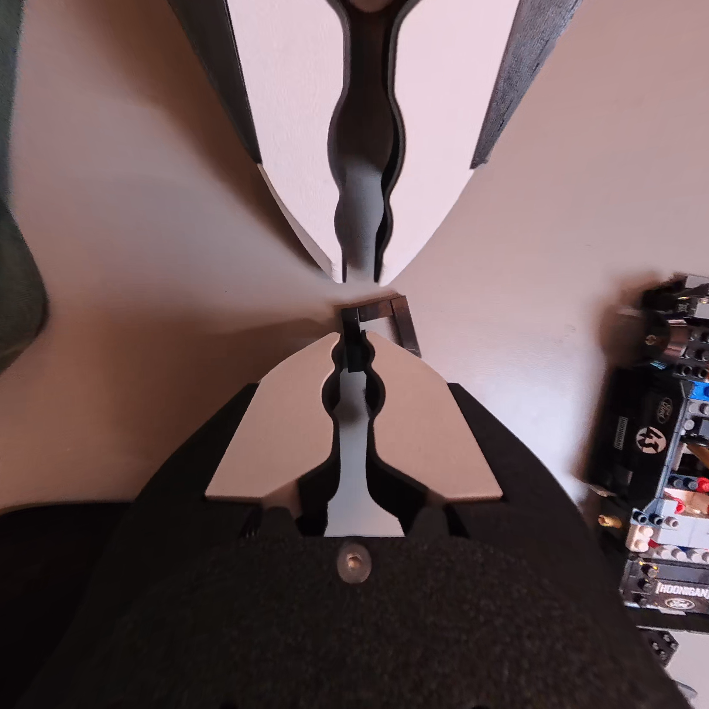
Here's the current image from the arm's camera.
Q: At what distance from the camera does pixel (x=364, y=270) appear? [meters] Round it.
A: 0.15 meters.
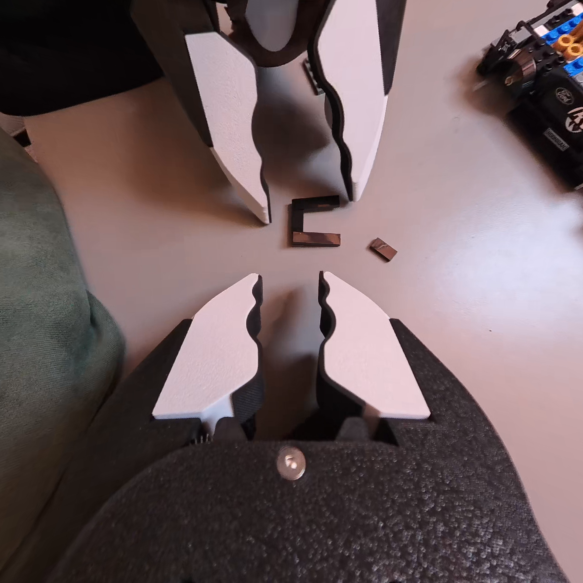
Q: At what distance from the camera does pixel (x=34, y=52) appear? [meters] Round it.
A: 0.19 meters.
